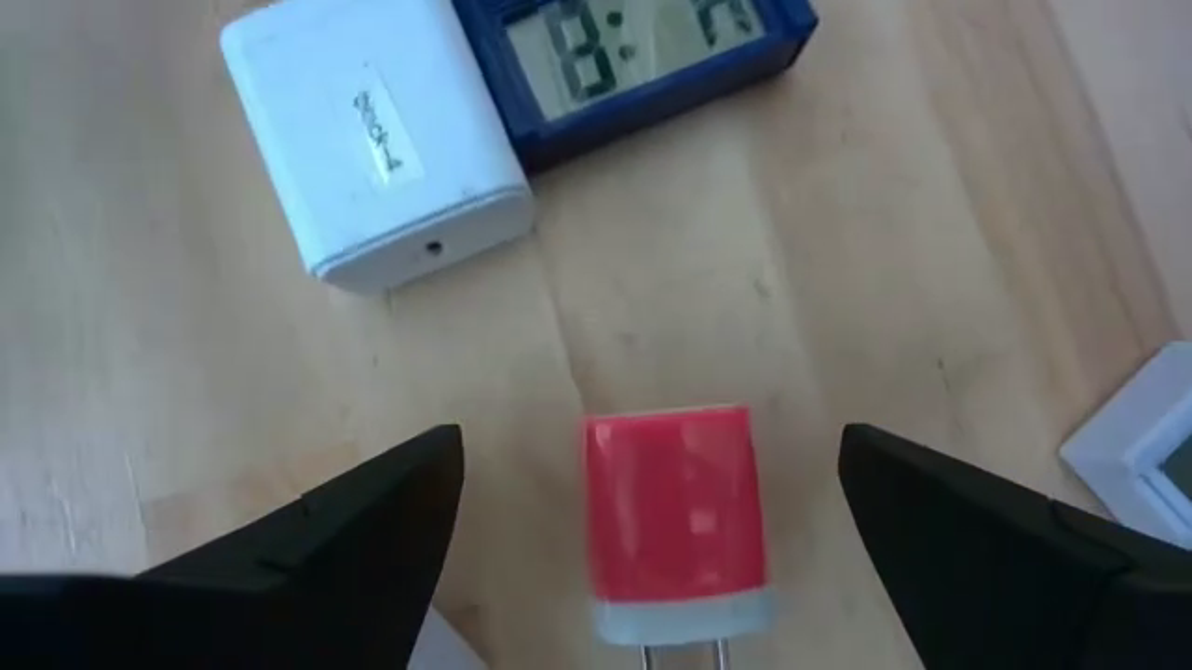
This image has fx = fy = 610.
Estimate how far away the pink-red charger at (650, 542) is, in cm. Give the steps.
Actual span ≈ 2.6 cm
Edges: (587, 548), (765, 533)
Span in pixels = √((765 - 587)² + (548 - 533)²) = 179 px
Distance from the camera = focal length × actual span / span in pixels = 610 × 2.6 / 179 = 8.9 cm
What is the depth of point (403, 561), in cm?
8.1
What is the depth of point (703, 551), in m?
0.084
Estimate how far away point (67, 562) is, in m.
0.109
